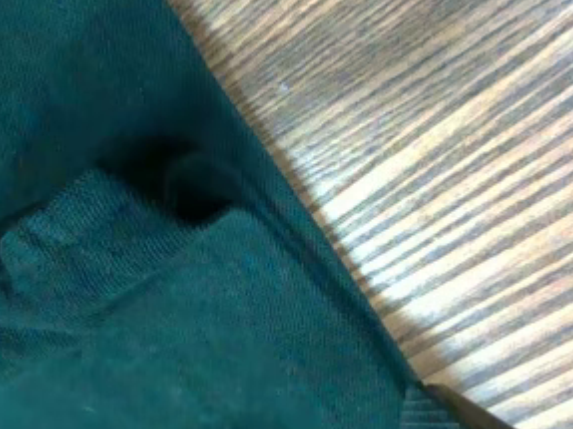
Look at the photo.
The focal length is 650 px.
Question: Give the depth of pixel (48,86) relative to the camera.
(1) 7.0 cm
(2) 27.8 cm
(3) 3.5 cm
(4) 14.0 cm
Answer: 4

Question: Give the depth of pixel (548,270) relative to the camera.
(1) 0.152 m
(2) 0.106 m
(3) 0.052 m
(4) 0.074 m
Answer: 1

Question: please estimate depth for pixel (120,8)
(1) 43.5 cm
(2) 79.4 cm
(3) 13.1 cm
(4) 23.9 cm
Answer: 3

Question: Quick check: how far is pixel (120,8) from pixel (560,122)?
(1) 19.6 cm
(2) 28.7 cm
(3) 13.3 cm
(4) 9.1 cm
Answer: 4

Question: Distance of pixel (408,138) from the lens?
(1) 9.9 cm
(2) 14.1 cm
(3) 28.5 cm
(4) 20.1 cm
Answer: 2

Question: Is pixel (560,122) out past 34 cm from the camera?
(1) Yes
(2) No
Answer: 2

